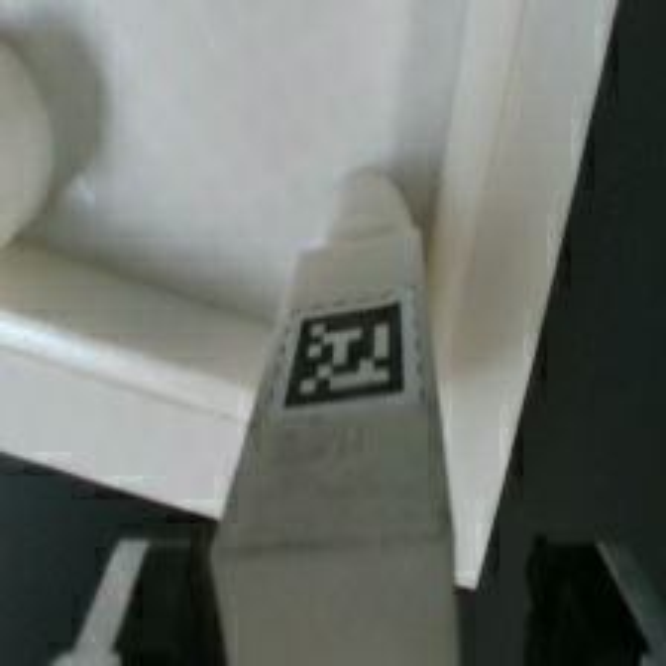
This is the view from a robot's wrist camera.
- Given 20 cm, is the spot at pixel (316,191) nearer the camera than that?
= yes
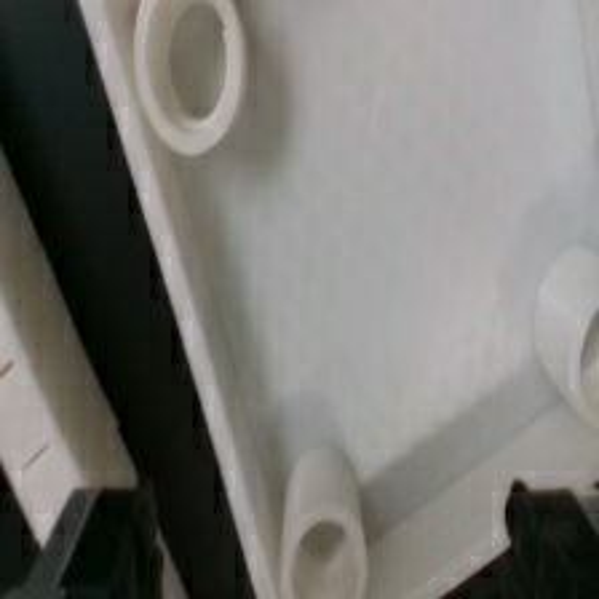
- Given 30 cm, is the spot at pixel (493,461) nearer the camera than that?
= yes
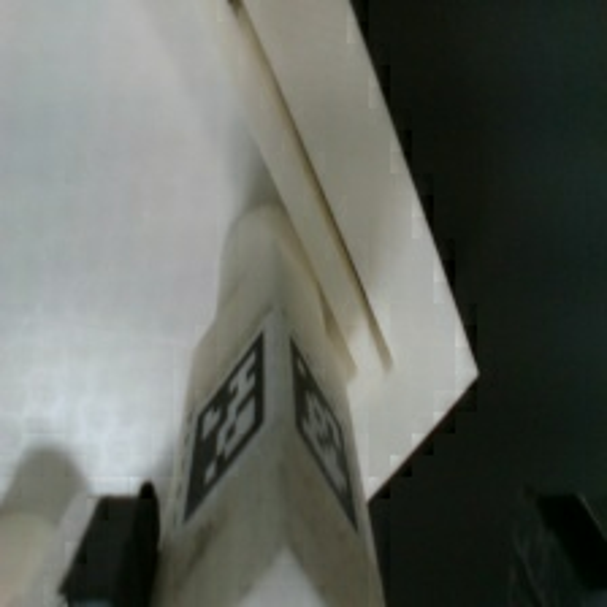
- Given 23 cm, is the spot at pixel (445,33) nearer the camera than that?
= yes
